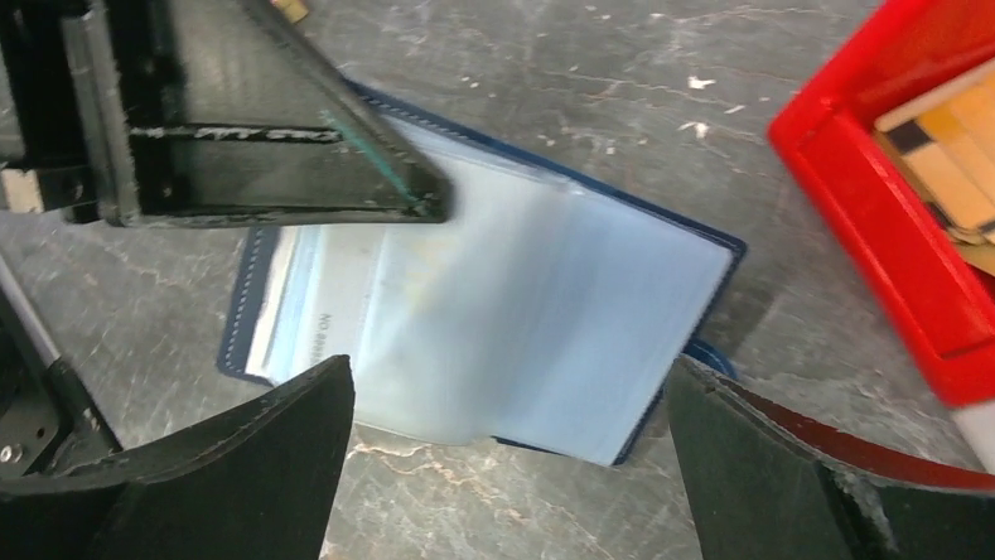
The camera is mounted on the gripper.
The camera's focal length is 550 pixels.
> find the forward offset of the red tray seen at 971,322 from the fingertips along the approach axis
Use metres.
0.02 m
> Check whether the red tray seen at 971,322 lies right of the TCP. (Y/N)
Y
